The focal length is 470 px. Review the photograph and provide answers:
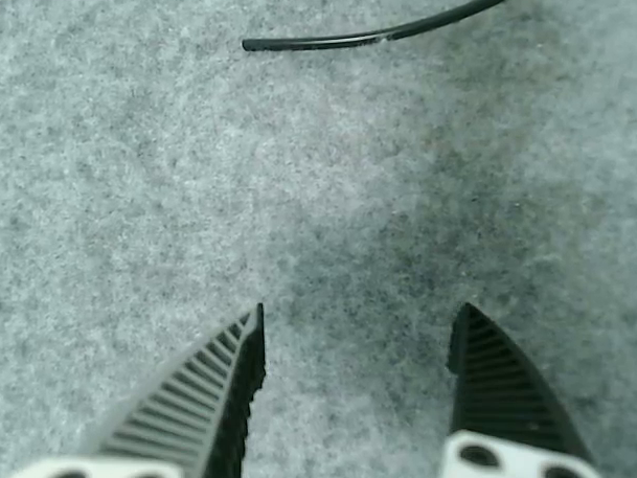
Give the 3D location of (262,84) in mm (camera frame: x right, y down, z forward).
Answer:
(-19, -52, 157)

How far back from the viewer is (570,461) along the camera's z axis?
74 mm

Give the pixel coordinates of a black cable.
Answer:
[337,40]

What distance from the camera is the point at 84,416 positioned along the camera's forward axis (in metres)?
0.154

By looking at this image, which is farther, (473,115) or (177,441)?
(473,115)

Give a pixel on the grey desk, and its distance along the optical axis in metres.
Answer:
(315, 195), 0.152 metres

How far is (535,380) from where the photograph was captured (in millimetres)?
93

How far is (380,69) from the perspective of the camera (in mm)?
152

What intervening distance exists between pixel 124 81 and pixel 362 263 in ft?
0.340

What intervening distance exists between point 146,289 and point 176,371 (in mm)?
66

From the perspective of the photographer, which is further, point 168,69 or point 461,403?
point 168,69

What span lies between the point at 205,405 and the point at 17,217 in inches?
4.71

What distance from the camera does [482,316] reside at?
0.378 feet

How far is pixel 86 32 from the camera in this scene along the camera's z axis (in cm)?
16.8

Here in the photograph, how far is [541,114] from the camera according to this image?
14.4cm

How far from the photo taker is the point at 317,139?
15.3 cm

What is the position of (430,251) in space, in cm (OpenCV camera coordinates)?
(3.4, 0.4, 14.6)

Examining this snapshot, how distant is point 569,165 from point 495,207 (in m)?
0.025

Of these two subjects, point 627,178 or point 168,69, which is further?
point 168,69
